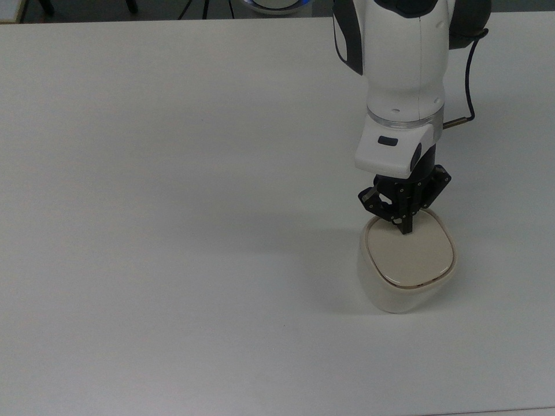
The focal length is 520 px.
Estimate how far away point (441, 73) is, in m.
0.529
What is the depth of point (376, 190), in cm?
67.1
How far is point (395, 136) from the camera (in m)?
0.563
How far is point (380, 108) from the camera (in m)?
0.561
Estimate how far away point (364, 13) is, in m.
0.517
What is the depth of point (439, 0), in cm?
48.3
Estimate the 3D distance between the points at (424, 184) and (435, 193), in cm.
4.2
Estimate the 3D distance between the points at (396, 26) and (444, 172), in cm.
26.2
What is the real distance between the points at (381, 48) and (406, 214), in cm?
27.3
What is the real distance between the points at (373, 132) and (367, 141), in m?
0.013
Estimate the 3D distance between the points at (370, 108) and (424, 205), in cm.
19.3
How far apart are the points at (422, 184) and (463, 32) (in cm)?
19.2
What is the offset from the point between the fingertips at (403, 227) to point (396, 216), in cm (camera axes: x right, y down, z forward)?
-1.6, -1.7, -3.6
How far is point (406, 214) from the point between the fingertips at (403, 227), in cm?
4.7
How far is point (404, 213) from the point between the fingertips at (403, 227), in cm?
4.9
